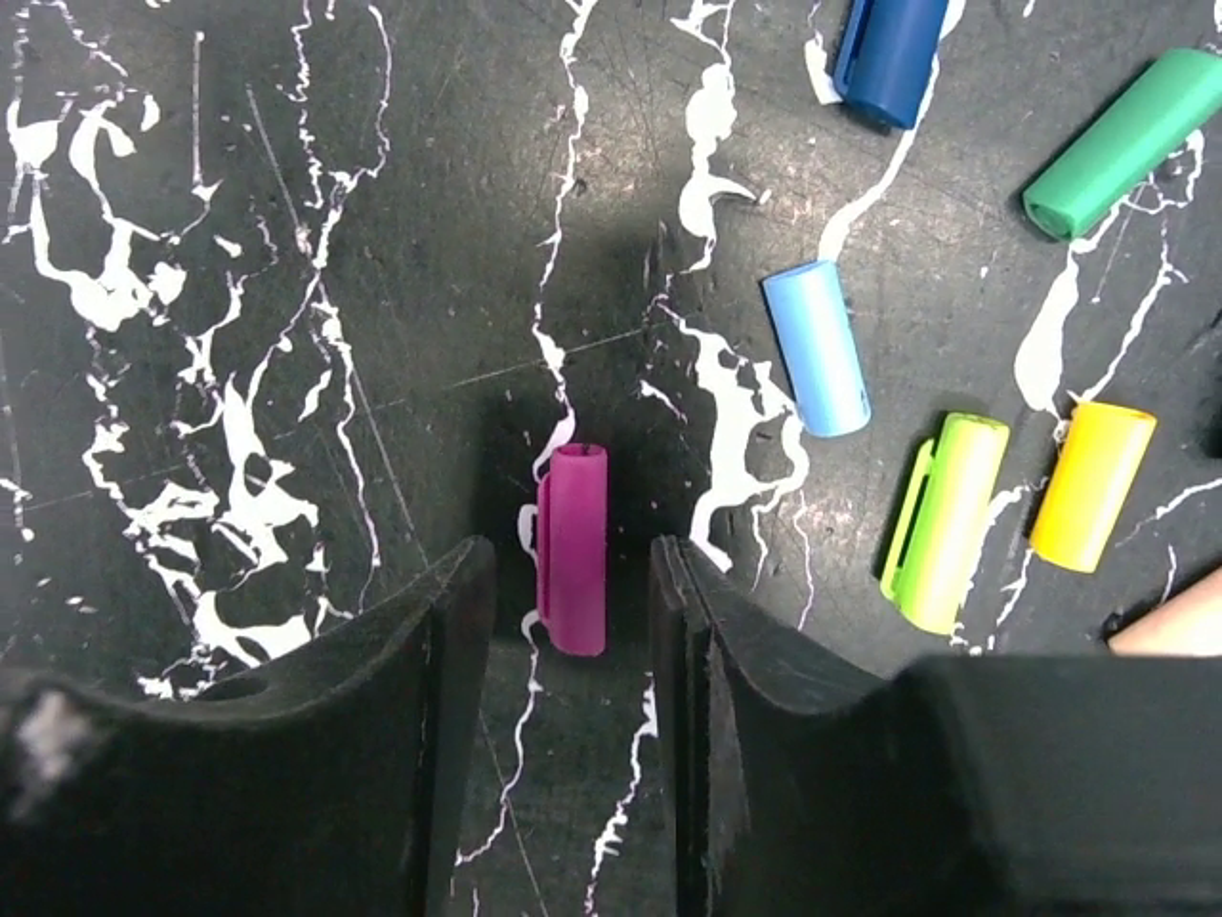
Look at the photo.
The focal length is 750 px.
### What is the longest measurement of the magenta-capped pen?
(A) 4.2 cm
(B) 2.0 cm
(A)

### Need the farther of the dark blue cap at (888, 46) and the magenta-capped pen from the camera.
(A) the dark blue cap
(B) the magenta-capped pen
(B)

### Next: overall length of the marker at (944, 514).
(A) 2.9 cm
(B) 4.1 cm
(B)

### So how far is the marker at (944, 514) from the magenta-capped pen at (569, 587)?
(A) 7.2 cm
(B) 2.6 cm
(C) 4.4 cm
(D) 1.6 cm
(A)

